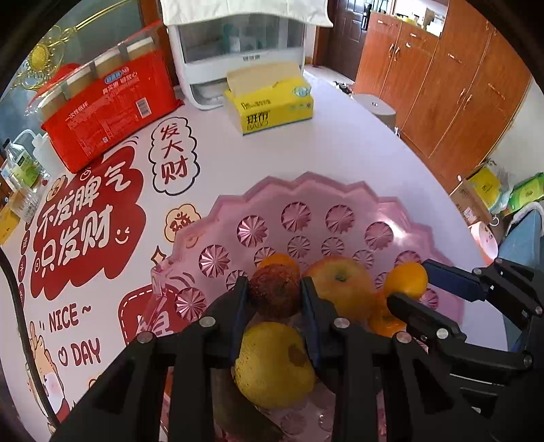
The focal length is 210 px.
does the surface at (171, 176) exceed 100 mm in distance from the camera
Return JSON.
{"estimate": true}
Now determine: the surface at (133, 302) or the surface at (324, 305), which is farther from the camera? Return JSON.
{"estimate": "surface at (133, 302)"}
distance camera the surface at (351, 224)
[millimetres] Return JSON.
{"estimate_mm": 193}
please estimate depth for the surface at (408, 222)
[millimetres] Return JSON.
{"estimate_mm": 168}
